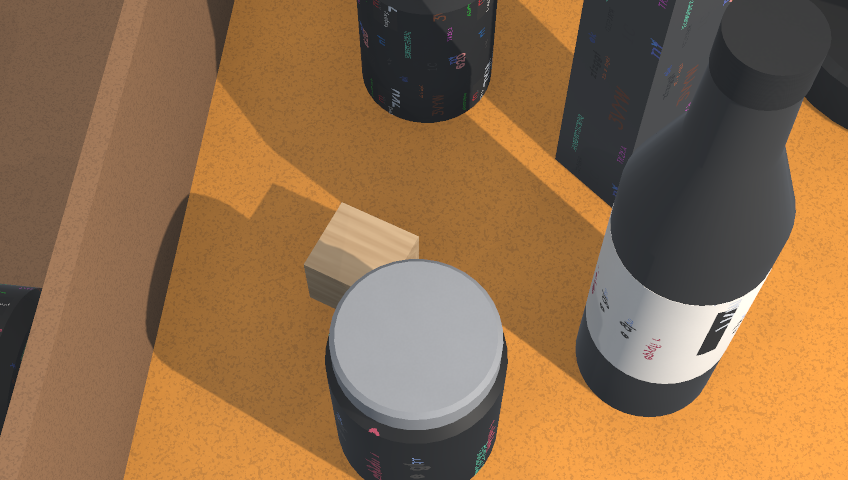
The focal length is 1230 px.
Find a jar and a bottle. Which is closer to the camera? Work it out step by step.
Jar: at (416, 372), depth ≈ 43.5 cm
Bottle: at (701, 215), depth ≈ 39.1 cm
Compare the depths: 39.1 < 43.5
Answer: bottle
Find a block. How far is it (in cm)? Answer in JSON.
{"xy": [354, 252], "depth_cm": 52.9}
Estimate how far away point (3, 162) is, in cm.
58.5
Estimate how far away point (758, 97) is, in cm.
34.1
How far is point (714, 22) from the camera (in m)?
0.488
